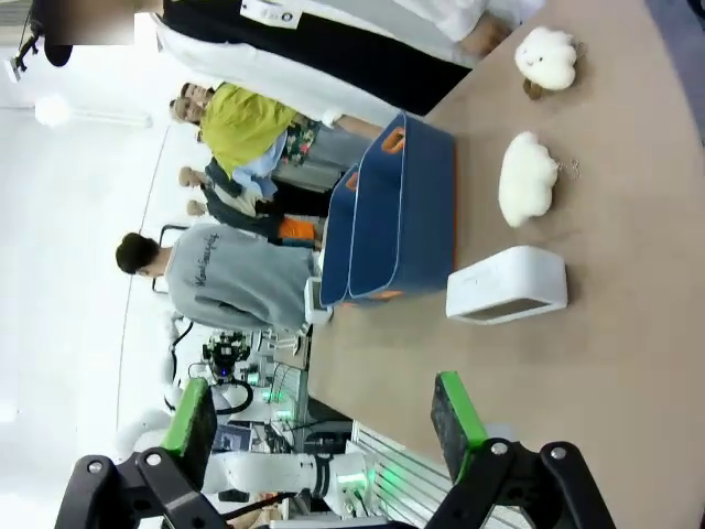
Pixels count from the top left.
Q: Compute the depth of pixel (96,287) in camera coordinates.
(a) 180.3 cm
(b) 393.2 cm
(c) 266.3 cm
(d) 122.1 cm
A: b
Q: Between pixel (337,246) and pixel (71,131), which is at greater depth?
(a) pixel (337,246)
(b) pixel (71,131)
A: b
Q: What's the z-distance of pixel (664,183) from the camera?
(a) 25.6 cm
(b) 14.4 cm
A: a
